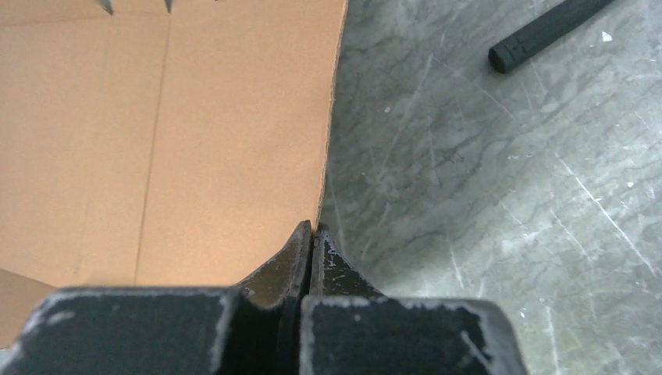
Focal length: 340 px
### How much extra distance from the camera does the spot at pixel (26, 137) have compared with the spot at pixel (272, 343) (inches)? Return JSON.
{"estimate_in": 10.7}

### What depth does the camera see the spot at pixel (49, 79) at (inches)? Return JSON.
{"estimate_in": 12.4}

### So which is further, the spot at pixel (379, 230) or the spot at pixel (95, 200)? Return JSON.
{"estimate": "spot at pixel (95, 200)"}

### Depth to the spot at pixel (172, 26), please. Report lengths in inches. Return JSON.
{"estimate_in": 10.7}

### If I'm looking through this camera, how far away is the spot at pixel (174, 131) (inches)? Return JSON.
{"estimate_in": 10.6}

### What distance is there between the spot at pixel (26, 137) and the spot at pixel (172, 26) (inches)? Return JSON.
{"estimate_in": 7.6}

